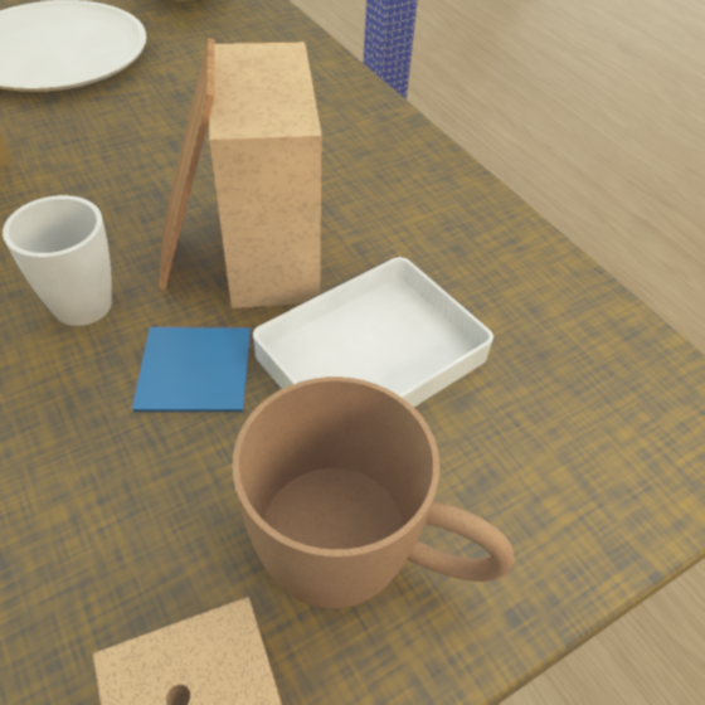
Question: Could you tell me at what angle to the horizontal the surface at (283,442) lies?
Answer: around 85°

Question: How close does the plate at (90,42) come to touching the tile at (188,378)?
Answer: around 11 in

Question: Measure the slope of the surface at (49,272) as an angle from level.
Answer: around 86°

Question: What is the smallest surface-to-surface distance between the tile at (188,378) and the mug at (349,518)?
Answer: around 2 in

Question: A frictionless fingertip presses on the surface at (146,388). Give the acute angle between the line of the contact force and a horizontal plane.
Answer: around 90°

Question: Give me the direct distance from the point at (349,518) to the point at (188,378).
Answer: around 5 in

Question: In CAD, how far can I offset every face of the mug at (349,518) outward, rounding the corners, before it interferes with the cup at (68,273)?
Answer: around 6 in

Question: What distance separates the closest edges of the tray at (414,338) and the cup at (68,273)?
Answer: around 4 in

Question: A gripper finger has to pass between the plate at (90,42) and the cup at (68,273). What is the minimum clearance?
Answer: around 9 in

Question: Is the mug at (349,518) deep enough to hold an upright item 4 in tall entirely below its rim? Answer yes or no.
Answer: no

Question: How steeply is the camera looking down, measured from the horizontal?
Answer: around 50°

